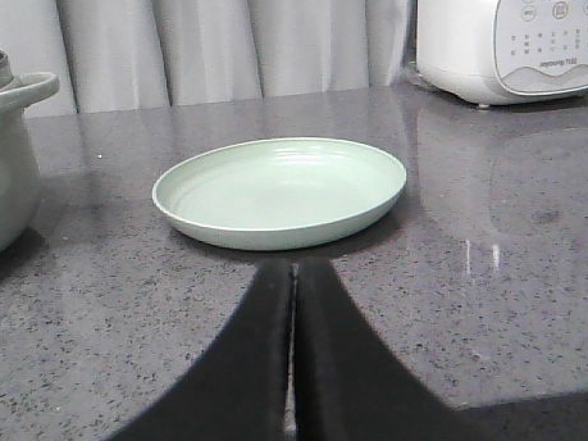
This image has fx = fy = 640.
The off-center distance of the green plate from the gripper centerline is 9 mm right.
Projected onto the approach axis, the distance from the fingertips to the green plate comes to 382 mm.
